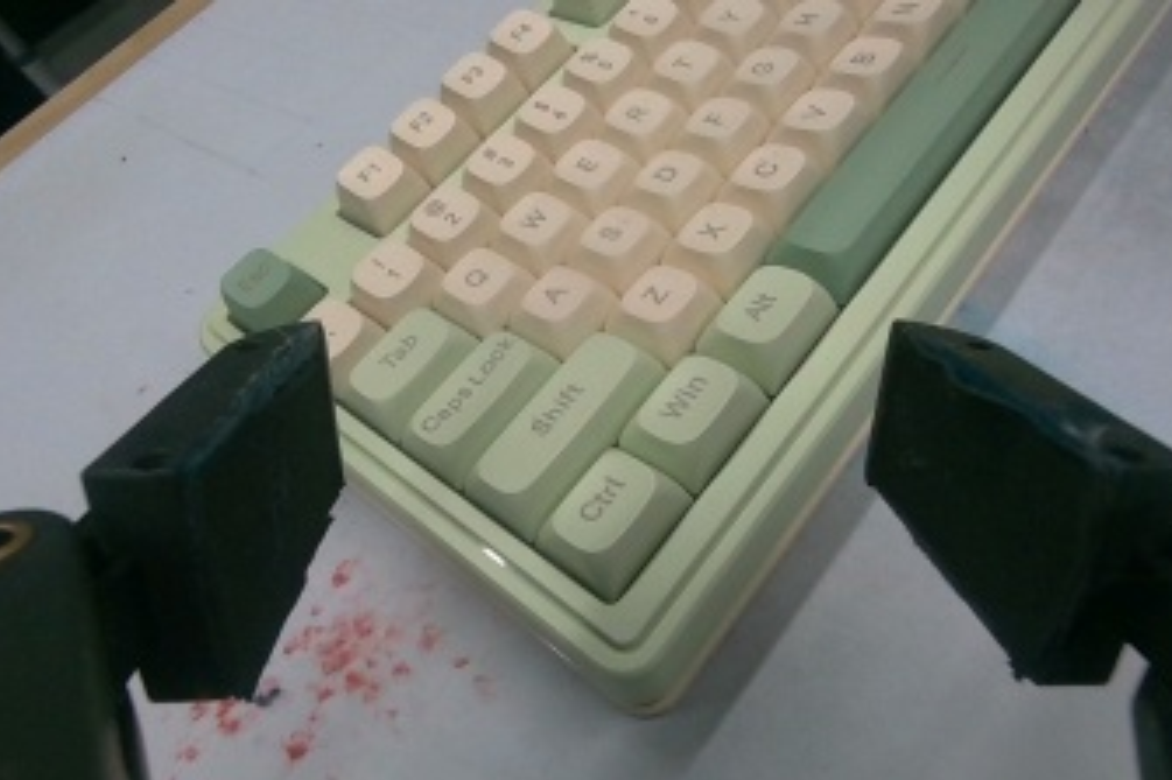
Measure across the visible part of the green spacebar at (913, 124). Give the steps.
True size ≈ 1.7 cm
Opposite edges: (889, 106), (956, 157)
Apparent size = √((956 − 889)² + (157 − 106)²) = 84 px
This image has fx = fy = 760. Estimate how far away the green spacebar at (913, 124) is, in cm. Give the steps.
Depth = focal length × true size / apparent size = 760 × 1.7 / 84 = 15.4 cm
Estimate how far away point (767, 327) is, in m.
0.136
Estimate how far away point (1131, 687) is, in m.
0.115
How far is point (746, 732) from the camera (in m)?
0.128
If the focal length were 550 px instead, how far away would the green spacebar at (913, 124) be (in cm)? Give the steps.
Depth = focal length × true size / apparent size = 550 × 1.7 / 84 = 11.1 cm
